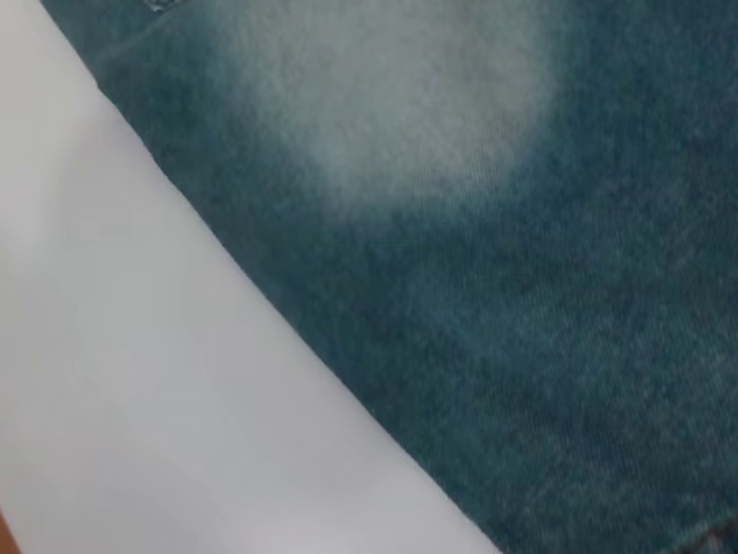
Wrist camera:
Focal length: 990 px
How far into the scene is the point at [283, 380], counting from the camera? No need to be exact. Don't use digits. two hundred fifty-five millimetres
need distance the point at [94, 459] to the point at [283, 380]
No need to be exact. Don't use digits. sixty-two millimetres
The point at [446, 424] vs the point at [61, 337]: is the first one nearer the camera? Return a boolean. true
